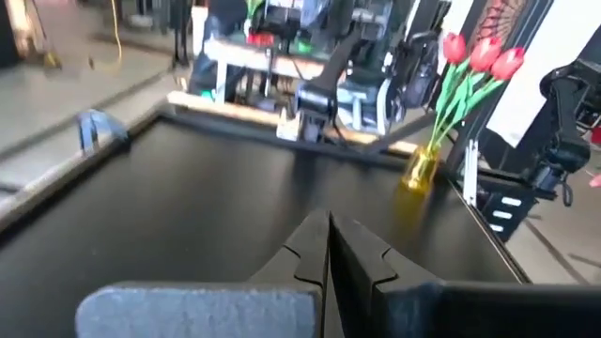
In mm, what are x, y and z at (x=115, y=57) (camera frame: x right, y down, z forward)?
(-2355, -1440, 3802)

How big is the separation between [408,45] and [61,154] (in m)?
2.291

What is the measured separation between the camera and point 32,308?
30.3 cm

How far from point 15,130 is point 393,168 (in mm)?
2591

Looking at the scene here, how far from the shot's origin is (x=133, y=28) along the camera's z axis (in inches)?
192.73

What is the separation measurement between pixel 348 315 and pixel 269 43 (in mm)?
1819

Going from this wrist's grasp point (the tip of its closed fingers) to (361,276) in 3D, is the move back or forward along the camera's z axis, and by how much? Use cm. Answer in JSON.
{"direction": "back", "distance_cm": 4.2}

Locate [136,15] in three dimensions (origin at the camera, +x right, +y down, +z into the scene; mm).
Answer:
(-2697, -2541, 4893)

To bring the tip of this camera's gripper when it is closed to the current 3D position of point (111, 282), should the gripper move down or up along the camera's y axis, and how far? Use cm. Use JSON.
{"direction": "down", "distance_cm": 10.7}

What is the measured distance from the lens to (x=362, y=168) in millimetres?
703

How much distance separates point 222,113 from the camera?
30.82 inches

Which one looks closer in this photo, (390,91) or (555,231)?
(390,91)

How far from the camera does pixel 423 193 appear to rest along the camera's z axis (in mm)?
659

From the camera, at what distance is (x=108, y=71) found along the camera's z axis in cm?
335.3

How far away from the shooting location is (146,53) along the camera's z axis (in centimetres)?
423.3

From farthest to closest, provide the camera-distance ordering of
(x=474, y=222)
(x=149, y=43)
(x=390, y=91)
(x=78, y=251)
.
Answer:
1. (x=149, y=43)
2. (x=390, y=91)
3. (x=474, y=222)
4. (x=78, y=251)

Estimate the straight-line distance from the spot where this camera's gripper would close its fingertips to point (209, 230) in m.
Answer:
0.371

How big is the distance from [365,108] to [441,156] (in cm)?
141.5

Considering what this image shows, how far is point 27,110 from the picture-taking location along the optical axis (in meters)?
2.323

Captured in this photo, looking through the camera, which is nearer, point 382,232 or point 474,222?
point 382,232

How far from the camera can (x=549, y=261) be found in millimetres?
2005

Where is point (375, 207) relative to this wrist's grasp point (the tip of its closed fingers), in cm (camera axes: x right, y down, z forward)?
(12.8, 4.8, 47.0)

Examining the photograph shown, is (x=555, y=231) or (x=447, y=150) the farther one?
(x=555, y=231)

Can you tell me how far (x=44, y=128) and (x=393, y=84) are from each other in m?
2.488

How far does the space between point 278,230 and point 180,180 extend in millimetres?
199

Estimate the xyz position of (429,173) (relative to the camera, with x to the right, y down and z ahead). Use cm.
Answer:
(27.0, 0.3, 64.6)

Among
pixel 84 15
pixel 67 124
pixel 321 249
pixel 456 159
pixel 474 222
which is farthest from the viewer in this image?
pixel 84 15
